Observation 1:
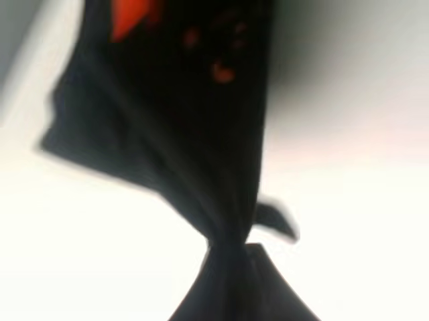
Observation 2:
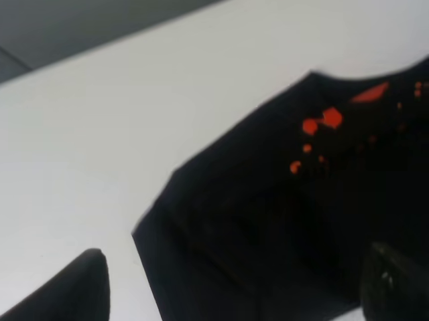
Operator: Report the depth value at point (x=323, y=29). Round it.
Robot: roughly 33 cm
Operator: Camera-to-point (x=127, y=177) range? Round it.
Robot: roughly 31 cm
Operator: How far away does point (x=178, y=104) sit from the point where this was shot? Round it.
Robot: roughly 32 cm
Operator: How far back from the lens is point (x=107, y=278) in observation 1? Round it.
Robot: roughly 38 cm
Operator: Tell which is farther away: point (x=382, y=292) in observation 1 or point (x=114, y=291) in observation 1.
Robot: point (x=114, y=291) in observation 1
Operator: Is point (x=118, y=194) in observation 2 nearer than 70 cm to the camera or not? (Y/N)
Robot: Y
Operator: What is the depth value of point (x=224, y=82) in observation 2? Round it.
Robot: roughly 32 cm
